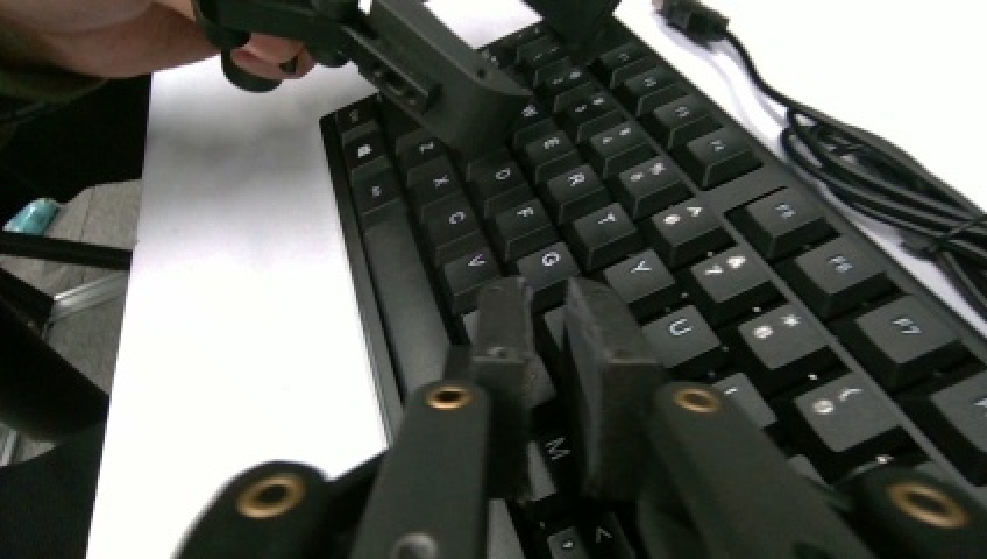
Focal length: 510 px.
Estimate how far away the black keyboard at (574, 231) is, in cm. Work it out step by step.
True span ≈ 16.7 cm
Endpoints: (337, 200), (914, 277)
Apparent span = sqrt((914 - 337)^2 + (277 - 200)^2) = 582 px
Depth = focal length * true span / apparent span = 510 * 16.7 / 582 = 14.6 cm
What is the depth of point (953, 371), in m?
0.10
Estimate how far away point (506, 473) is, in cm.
7.6
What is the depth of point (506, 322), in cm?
8.2
